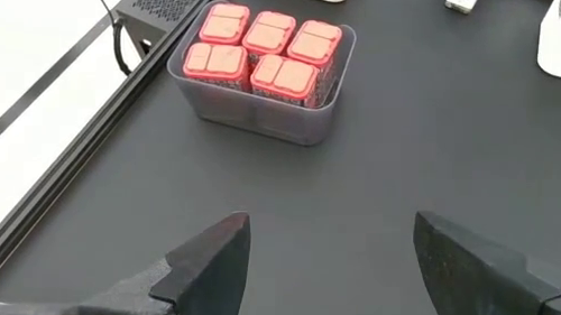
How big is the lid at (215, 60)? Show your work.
True span ≈ 7.1 cm
Edge pixels: (185, 58), (246, 64)
Apparent span = sqrt((246 - 185)^2 + (64 - 58)^2) = 61 px
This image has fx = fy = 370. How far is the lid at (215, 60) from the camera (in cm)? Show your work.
Depth = focal length * true span / apparent span = 370 * 7.1 / 61 = 43.1 cm
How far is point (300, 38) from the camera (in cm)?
41.9
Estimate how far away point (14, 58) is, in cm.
172.1
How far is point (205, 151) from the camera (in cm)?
44.8
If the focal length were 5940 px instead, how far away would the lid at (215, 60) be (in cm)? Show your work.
Depth = focal length * true span / apparent span = 5940 * 7.1 / 61 = 691.4 cm
